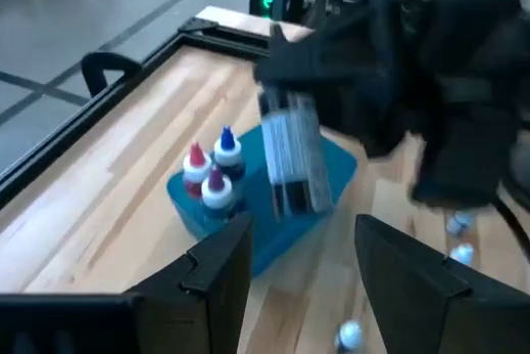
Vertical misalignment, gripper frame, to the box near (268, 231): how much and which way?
From the hand camera's perspective, the box near (268, 231) is offset from the gripper centerline by 13.1 centimeters down.
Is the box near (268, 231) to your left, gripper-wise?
yes
